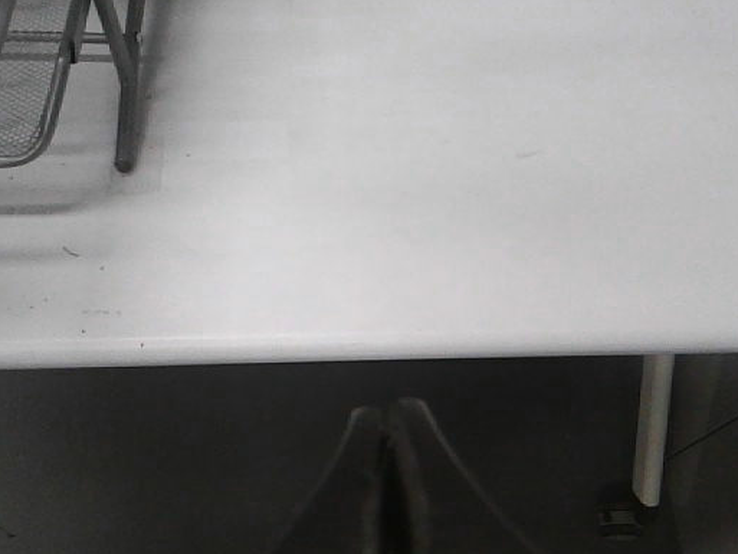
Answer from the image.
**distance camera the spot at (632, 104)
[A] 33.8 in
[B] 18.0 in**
B

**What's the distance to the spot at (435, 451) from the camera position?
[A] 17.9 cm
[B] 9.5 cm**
B

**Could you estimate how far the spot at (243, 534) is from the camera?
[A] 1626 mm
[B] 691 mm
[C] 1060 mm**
C

